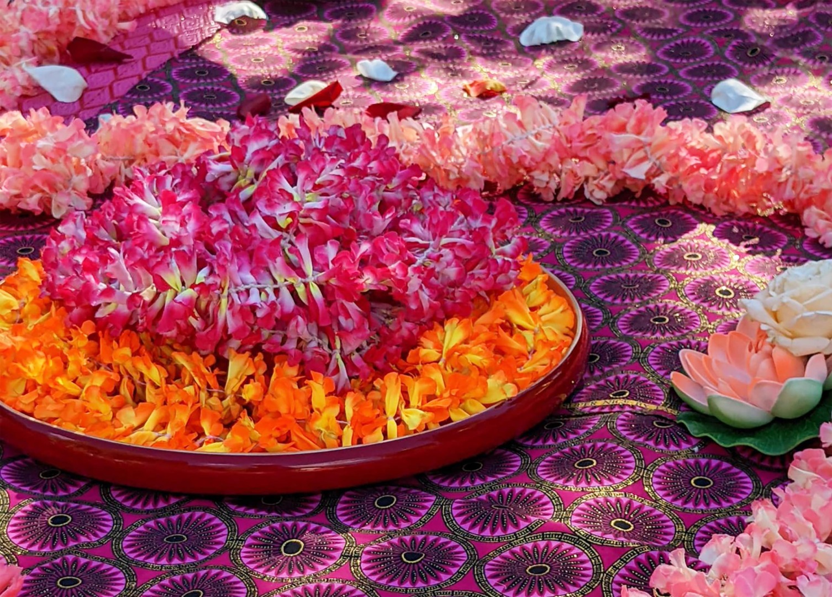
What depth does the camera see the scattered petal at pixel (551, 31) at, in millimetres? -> 1447 mm
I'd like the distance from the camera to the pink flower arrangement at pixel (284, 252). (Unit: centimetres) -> 94.3 cm
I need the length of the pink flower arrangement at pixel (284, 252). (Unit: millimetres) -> 270 mm
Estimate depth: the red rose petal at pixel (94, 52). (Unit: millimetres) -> 1385 mm
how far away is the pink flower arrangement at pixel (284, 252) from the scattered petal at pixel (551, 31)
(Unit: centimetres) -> 57.5 cm
